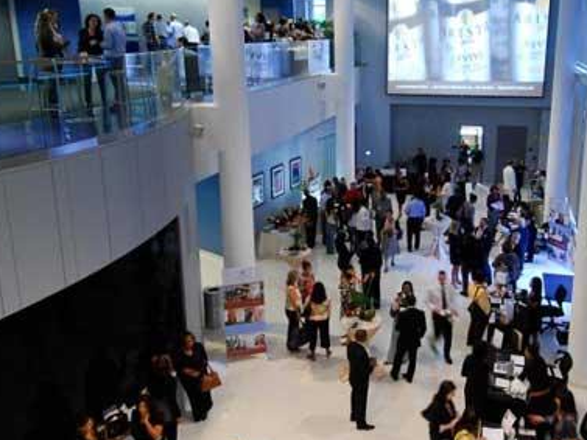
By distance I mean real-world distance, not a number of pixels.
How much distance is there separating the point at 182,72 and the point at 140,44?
5435mm

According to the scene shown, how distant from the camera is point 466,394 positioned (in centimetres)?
739

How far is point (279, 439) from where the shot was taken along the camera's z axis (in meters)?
8.13

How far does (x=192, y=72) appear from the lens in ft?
36.1

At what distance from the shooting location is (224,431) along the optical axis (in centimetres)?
840

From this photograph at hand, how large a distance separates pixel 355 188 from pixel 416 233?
196 centimetres

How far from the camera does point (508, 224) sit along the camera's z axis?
13067 millimetres

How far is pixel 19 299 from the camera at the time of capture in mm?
6217

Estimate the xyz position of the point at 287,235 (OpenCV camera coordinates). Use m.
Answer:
(-0.10, 0.35, 14.92)

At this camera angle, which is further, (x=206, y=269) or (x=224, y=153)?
(x=206, y=269)

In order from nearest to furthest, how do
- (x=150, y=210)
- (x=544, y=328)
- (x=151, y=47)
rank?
(x=150, y=210)
(x=544, y=328)
(x=151, y=47)

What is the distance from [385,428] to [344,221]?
6519 mm

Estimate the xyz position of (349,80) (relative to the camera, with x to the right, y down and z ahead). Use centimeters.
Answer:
(172, -425, 1814)

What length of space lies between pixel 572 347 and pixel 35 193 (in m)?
7.71

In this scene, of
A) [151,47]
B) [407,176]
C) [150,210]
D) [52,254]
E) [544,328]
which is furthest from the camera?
[407,176]

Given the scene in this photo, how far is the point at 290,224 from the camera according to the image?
15.2m

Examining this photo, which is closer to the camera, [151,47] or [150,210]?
[150,210]

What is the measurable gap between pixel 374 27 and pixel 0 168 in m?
17.7

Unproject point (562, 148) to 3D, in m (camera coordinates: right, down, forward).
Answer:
(7.42, -1.96, 16.01)

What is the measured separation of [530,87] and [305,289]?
13.4 m

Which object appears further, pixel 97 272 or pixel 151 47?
pixel 151 47

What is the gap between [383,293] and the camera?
40.9ft

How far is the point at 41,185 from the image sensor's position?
632 centimetres
